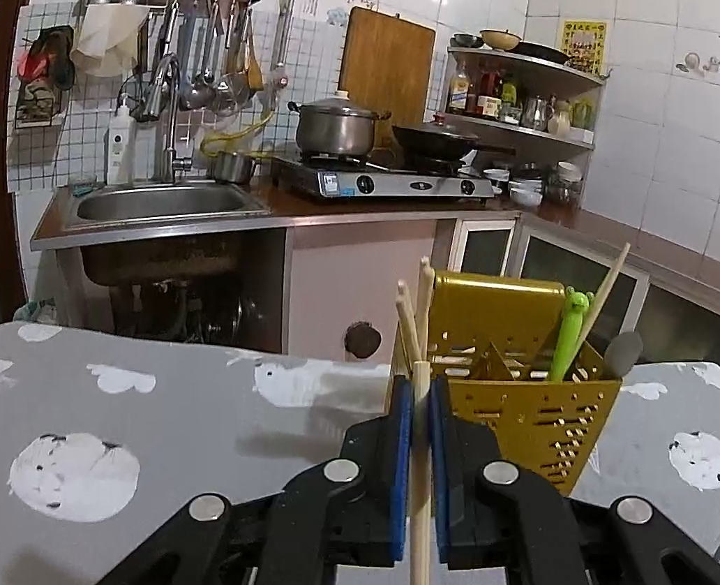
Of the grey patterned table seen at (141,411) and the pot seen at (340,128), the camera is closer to the grey patterned table.
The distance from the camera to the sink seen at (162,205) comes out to 101.2 cm.
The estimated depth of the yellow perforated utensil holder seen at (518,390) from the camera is 24.6 cm.
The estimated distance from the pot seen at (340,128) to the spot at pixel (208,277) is 56.3 cm.
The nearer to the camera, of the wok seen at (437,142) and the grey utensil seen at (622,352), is the grey utensil.
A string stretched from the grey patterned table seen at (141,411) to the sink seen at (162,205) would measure 80.0 cm.
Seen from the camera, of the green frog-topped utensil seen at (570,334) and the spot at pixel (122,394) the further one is the spot at pixel (122,394).
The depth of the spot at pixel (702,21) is 111.9 cm.
